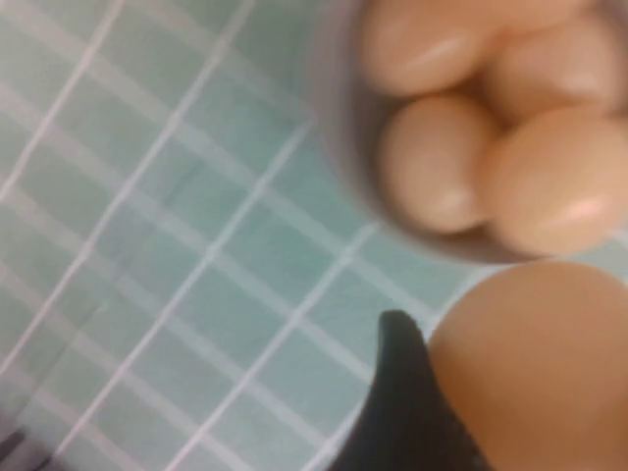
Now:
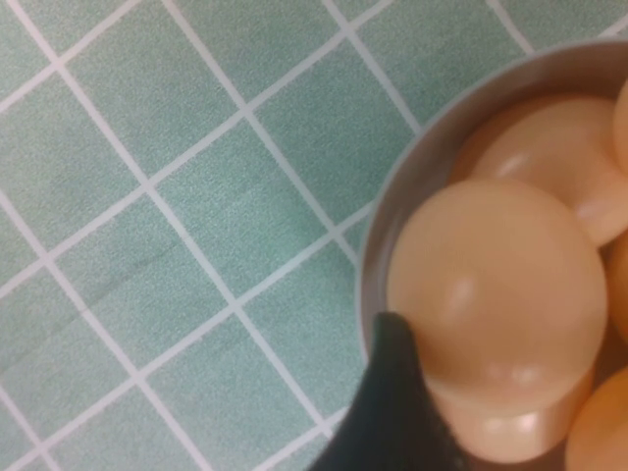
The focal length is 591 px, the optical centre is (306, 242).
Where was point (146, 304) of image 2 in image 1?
[200, 205]
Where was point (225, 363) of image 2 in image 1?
[264, 232]
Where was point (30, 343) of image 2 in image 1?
[132, 252]
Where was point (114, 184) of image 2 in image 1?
[155, 127]
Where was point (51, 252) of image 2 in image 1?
[128, 186]
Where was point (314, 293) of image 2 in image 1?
[312, 165]
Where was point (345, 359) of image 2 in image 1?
[346, 206]
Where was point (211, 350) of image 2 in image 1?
[252, 225]
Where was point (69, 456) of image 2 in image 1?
[178, 322]
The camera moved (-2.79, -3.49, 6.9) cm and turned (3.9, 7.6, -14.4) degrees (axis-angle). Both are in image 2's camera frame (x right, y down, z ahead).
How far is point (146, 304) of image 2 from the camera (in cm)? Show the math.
In image 1: (200, 205)
Lens distortion: small
With the camera's turn undone = (200, 205) rotated by (-3.9, -7.6, 14.4) degrees = (126, 208)
Parallax in y = 208 - 304 = -96 px
Pixels from centre = 208 - 242 = -34 px
Depth = (focal length × move down - pixels from centre × move ahead) / parallax = (591 × (-3.49) - (-34) × 6.9) / (-96) = (-2062.59 - (-234.6)) / (-96) = -1827.99 / (-96) = 19.0 cm
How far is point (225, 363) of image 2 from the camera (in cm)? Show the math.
In image 1: (264, 232)
Lens distortion: small
With the camera's turn undone = (264, 232) rotated by (-3.9, -7.6, 14.4) degrees = (184, 252)
Parallax in y = 252 - 363 = -111 px
Pixels from centre = 252 - 242 = 10 px
Depth = (focal length × move down - pixels from centre × move ahead) / parallax = (591 × (-3.49) - 10 × 6.9) / (-111) = (-2062.59 - 69) / (-111) = -2131.59 / (-111) = 19.2 cm
